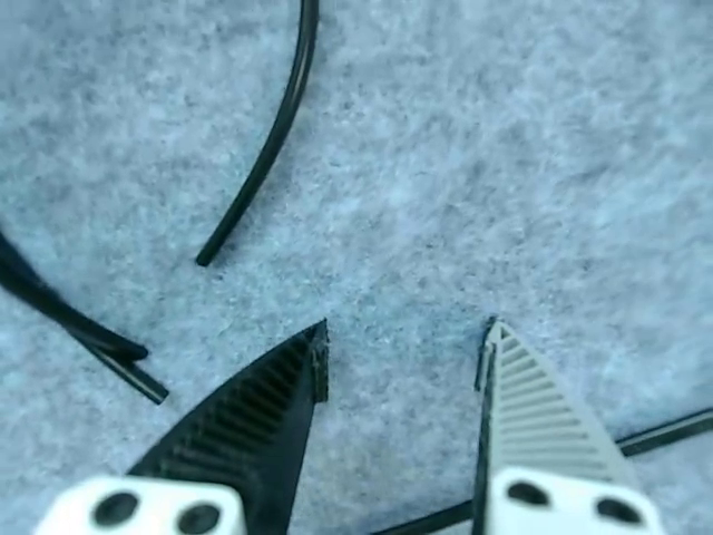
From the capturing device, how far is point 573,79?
0.097m

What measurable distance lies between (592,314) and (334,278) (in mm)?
59

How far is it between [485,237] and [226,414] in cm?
6.4

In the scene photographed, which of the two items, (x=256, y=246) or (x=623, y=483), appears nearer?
(x=623, y=483)

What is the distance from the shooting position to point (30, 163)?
0.107m

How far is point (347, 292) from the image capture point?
115 mm

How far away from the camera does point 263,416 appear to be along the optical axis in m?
0.094

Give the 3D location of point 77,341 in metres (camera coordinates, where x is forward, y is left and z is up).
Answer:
(0.122, 0.067, -0.018)

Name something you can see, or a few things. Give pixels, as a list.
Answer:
- loose black cord (261,162)

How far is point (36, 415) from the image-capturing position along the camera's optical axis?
0.431ft

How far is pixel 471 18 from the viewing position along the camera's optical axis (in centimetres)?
9.4

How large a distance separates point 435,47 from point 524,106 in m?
0.021

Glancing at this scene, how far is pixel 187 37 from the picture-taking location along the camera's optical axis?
0.097 meters

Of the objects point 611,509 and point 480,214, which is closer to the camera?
point 611,509

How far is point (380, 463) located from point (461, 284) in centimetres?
5.4

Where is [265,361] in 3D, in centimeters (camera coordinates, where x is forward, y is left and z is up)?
(10.6, 1.9, -2.0)

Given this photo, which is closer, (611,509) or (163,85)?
(611,509)

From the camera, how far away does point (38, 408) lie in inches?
5.14
